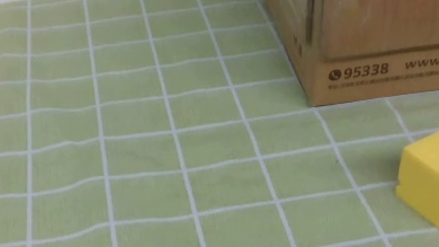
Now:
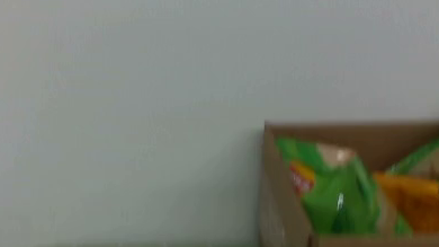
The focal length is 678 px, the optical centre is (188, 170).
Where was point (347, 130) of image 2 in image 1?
out of view
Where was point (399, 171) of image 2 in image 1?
out of view
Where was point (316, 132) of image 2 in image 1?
out of view
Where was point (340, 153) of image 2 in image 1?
out of view
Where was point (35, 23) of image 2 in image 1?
out of view
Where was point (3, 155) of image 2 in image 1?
out of view
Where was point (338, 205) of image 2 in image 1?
out of view
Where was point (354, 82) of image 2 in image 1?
out of view
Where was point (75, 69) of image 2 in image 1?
out of view
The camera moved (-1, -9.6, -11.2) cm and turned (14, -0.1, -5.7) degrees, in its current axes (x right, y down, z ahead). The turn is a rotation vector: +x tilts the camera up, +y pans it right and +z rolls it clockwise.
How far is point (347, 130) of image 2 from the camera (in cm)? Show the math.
Same point in image 1: out of view, so can't triangulate
Estimated depth ≈ 69.3 cm
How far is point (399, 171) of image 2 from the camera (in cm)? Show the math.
Same point in image 1: out of view, so can't triangulate
Estimated depth ≈ 68.0 cm
